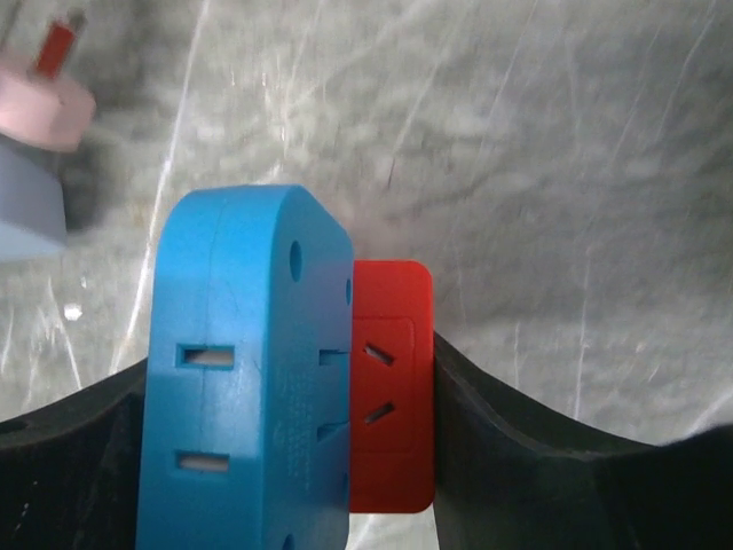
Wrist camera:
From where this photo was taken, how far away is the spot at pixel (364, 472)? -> 11.1 cm
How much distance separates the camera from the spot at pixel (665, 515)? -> 4.3 cm
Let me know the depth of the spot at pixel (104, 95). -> 16.8 cm
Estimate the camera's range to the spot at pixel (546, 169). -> 16.6 cm
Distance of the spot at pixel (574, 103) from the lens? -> 15.8 cm
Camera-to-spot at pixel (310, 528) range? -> 8.5 cm
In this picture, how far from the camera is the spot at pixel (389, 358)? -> 11.6 cm
